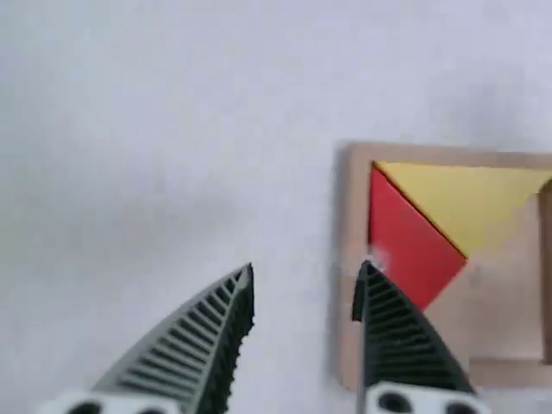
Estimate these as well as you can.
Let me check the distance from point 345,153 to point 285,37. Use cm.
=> 6.5
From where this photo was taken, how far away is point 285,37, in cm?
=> 19.4
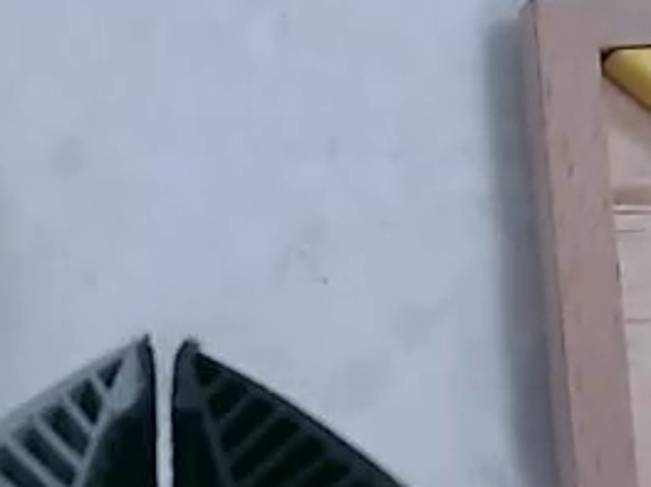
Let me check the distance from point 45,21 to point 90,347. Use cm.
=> 5.2
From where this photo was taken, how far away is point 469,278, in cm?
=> 17.8
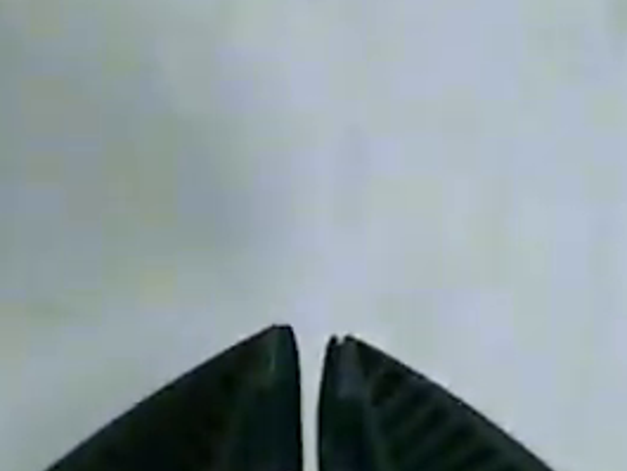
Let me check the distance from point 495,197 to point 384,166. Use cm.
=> 1.6
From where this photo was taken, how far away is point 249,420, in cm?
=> 11.5
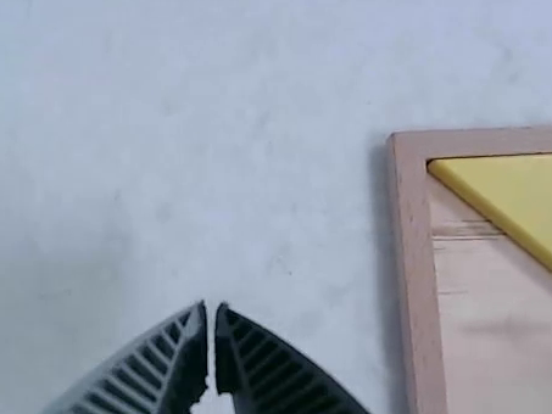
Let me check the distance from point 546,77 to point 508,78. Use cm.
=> 1.3
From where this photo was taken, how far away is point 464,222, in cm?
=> 17.9
